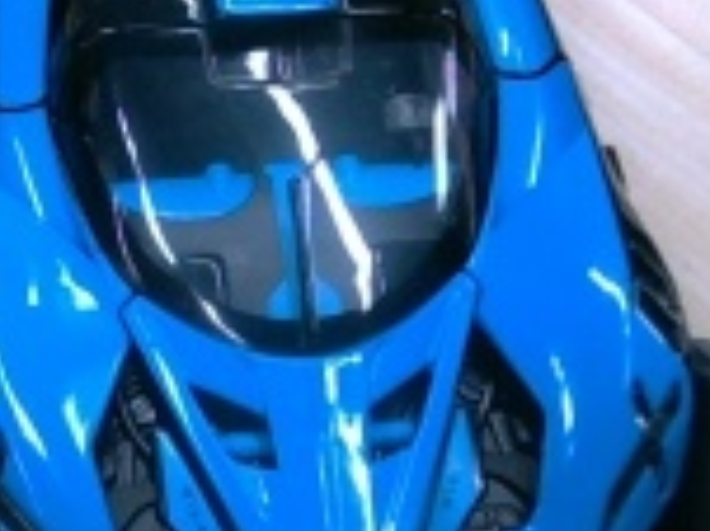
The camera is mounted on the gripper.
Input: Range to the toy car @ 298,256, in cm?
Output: Looks like 9 centimetres.
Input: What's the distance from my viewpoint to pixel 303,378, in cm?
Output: I'd say 9 centimetres.
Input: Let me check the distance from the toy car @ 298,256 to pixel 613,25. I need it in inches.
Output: I get 3 inches.
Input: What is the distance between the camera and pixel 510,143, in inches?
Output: I'd estimate 4 inches.
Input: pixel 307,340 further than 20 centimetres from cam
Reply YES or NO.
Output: NO.
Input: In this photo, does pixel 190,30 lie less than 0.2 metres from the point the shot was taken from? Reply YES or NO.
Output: YES.
